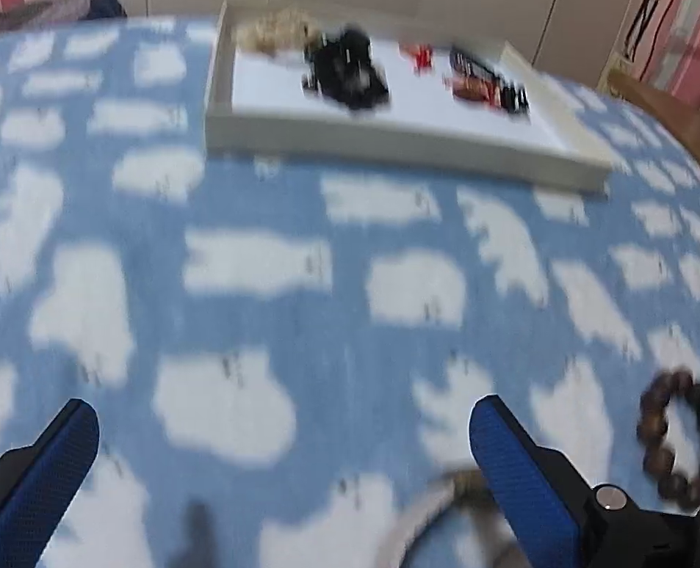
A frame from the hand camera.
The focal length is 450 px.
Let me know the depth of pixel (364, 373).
about 20.2 cm
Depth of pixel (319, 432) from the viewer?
about 17.9 cm
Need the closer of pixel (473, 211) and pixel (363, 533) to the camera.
pixel (363, 533)
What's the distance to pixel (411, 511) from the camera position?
about 16.5 cm
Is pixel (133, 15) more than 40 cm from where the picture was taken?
yes
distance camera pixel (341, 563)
about 14.7 cm
